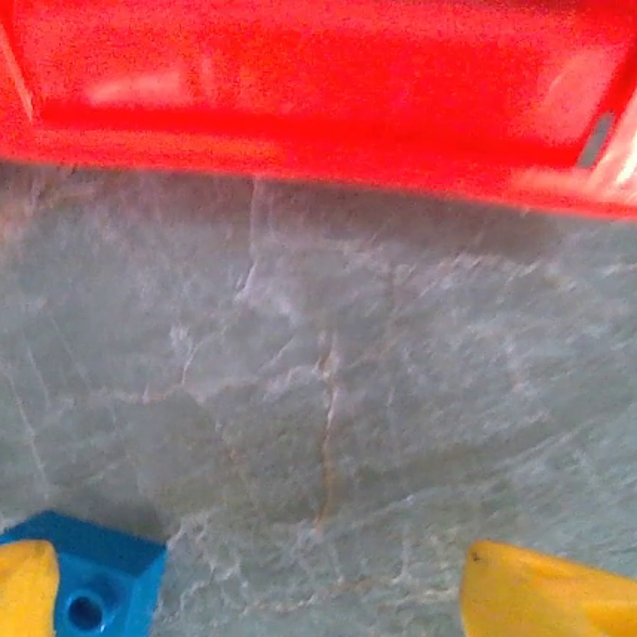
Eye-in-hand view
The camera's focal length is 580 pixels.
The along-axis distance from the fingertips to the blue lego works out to 1.6 centimeters.
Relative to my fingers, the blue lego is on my left.
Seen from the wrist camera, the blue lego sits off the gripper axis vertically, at 1.8 centimeters down.
